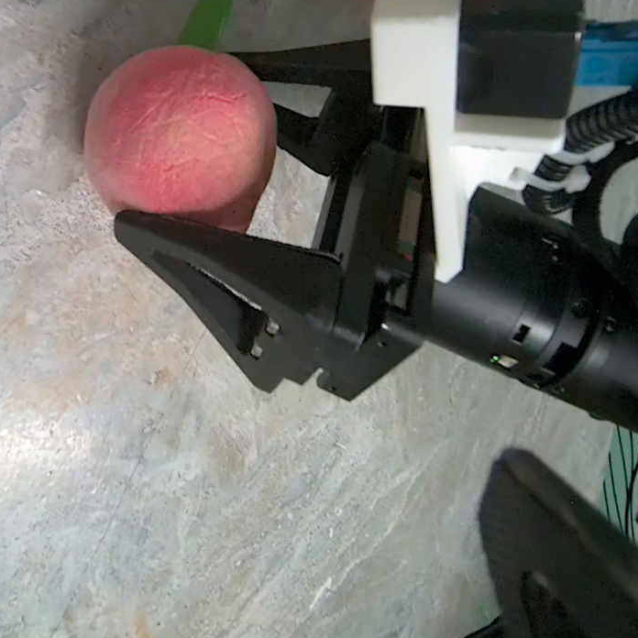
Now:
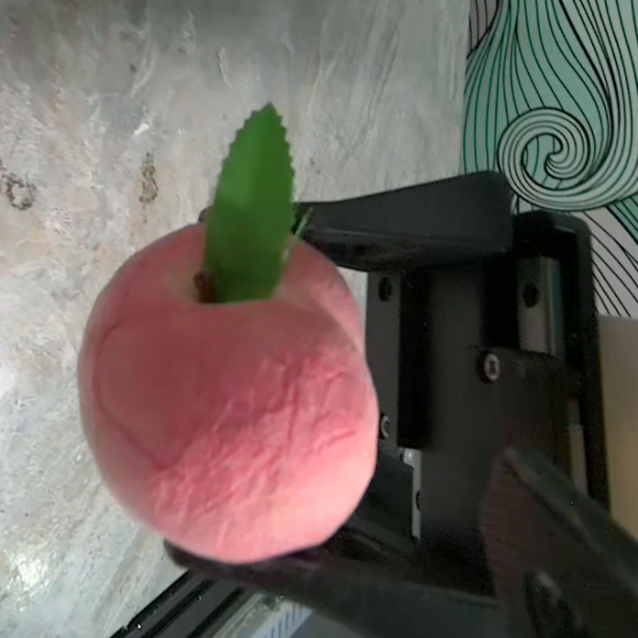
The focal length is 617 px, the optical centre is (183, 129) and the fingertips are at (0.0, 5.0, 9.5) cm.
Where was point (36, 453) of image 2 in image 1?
[206, 545]
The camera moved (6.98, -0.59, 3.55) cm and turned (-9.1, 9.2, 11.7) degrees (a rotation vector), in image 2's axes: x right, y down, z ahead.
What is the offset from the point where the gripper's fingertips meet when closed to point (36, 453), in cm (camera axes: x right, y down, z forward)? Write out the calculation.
In image 1: (206, 545)
Lens distortion: small
Without the rotation = (206, 545) rotated by (9.1, -9.2, -11.7) degrees = (177, 412)
Disparity in x = 177 - 36 = 141 px
Pixels from centre = 177 - 183 = -6 px
Depth = (focal length · move right - pixels from centre · move ahead) / disparity = (617 · 6.98 - (-6) · 3.55) / 141 = (4306.66 - (-21.3)) / 141 = 4327.96 / 141 = 30.7 cm
Right of the camera ≈ -7.3 cm
Down from the camera ≈ 15.1 cm
From the fingertips = (right, down, depth) - fingertips = (-7.3, 15.1, 30.7) - (0.0, 5.0, 9.5) = (-7.3, 10.1, 21.2) cm
Is that point where the fingertips would close? no
